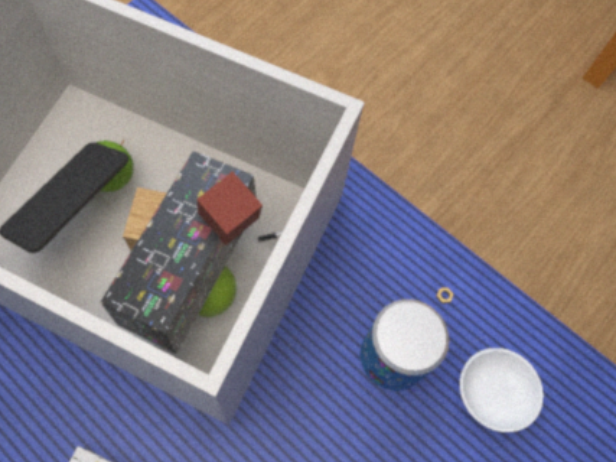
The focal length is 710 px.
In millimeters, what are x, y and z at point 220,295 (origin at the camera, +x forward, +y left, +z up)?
(758, 94, -69)

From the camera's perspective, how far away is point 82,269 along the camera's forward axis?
819 millimetres

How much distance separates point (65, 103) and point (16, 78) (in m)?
0.11

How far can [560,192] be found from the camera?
1.87 m

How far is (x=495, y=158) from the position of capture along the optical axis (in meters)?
1.90

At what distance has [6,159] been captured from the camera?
843 millimetres

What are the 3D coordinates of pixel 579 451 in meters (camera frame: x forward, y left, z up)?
(0.784, -0.283, -0.230)

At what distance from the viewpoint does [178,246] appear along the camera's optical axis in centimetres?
68.0

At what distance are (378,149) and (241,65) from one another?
1236mm

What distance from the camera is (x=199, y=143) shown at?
886 mm

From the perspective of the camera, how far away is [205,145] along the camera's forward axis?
34.86 inches

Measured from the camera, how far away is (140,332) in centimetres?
69.1
